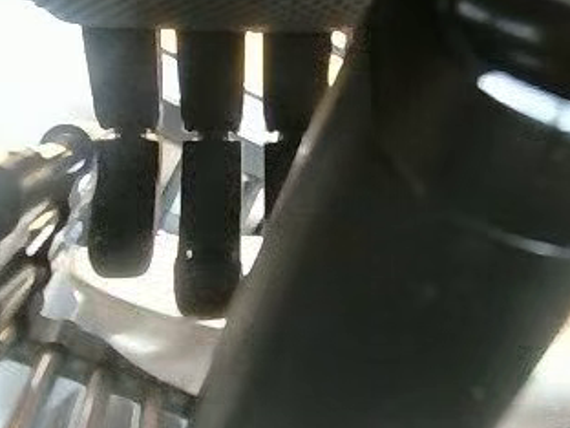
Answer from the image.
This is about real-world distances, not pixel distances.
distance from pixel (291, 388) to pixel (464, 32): 0.043 metres
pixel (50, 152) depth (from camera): 0.109 metres
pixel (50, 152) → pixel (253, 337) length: 0.064 metres
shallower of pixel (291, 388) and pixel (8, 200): pixel (291, 388)
